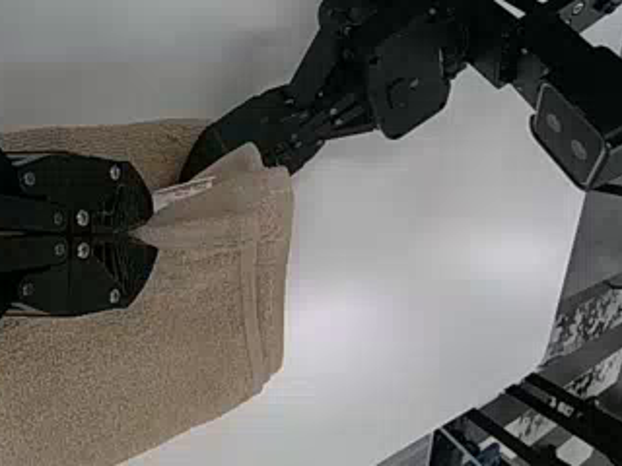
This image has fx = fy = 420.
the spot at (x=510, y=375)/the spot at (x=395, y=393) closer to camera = The spot at (x=395, y=393)
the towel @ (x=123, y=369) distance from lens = 26 centimetres
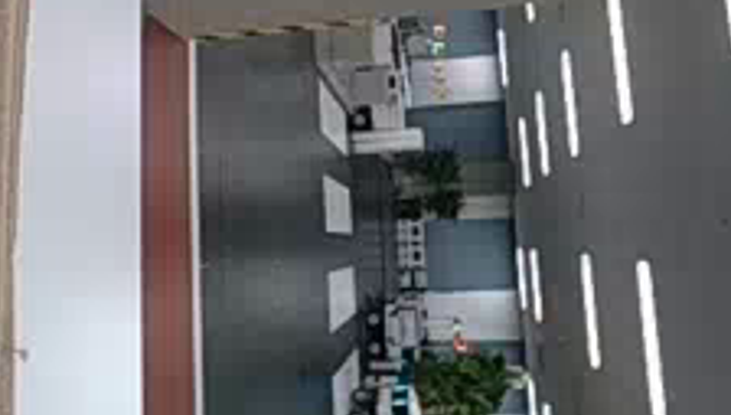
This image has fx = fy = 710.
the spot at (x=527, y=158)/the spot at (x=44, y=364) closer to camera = The spot at (x=44, y=364)
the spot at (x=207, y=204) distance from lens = 340 centimetres
